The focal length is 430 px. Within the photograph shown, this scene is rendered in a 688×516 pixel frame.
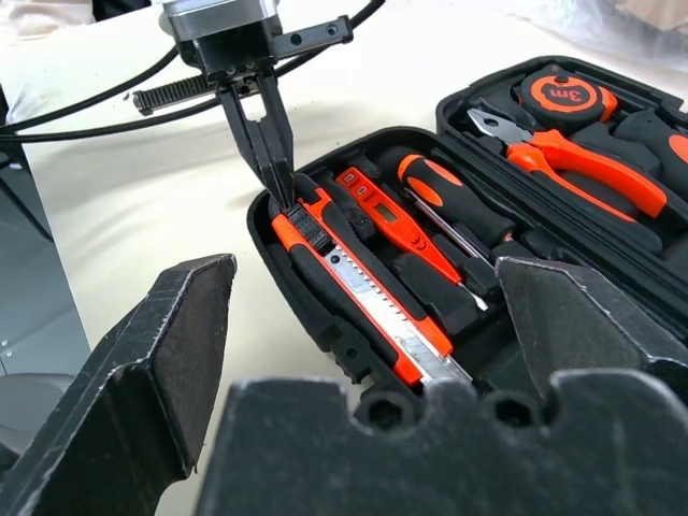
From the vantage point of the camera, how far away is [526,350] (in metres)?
0.090

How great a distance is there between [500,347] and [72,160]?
334 mm

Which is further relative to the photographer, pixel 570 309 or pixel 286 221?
pixel 286 221

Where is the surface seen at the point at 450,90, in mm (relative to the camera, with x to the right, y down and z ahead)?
(93, -137, 352)

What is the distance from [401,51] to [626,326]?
397mm

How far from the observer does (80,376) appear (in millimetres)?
58

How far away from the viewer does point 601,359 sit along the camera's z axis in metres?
0.066

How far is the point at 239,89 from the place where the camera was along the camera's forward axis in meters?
0.221

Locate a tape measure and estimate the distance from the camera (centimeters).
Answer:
(565,95), 29.5 centimeters

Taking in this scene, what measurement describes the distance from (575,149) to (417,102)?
0.435 ft

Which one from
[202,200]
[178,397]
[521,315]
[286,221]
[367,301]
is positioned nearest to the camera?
[178,397]

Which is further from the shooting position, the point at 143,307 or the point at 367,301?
the point at 367,301

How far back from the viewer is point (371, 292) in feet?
0.691

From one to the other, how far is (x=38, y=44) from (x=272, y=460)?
60.6cm

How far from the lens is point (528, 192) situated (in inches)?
9.54

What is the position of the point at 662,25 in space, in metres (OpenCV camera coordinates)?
(0.254, -0.181, 0.333)

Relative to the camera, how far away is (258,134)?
0.224 meters

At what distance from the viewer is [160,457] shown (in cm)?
6.4
